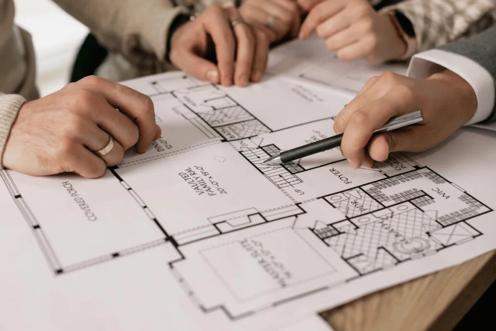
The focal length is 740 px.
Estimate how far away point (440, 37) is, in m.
0.777
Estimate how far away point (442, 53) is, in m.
0.674
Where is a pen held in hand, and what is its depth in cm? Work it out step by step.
Pixel: (339, 138)
Edge pixels: (264, 163), (420, 115)
Apparent size = sqrt((420 - 264)^2 + (163 - 115)^2) = 163 px
Physical size: about 13.0 cm
Distance = focal length * physical size / apparent size = 740 * 13.0 / 163 = 59.0 cm
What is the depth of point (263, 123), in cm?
65.2
